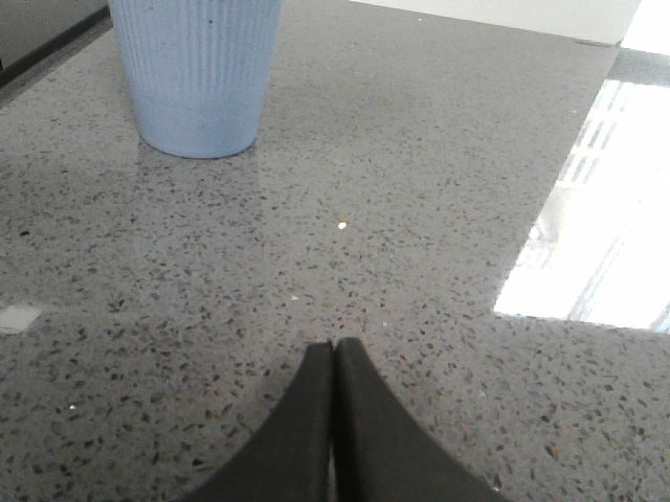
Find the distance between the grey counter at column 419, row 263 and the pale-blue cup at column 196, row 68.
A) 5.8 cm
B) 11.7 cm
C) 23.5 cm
B
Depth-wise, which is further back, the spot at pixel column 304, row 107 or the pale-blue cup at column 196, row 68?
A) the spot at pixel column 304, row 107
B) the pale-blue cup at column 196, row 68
A
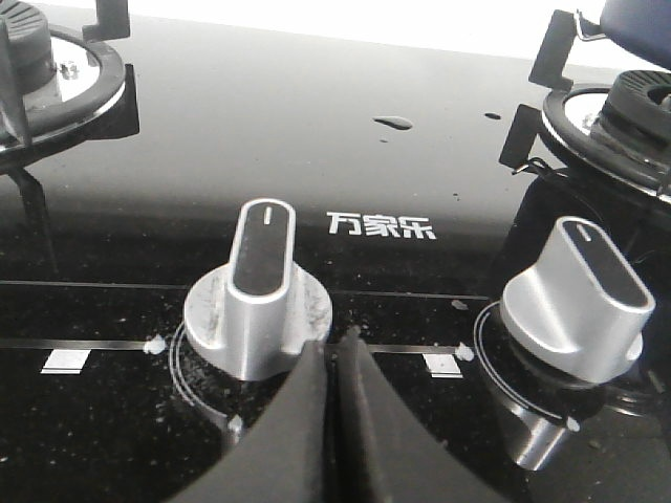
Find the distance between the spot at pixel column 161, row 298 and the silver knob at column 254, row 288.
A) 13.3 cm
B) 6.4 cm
B
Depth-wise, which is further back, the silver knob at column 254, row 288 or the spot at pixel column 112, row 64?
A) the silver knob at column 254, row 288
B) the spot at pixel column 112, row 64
B
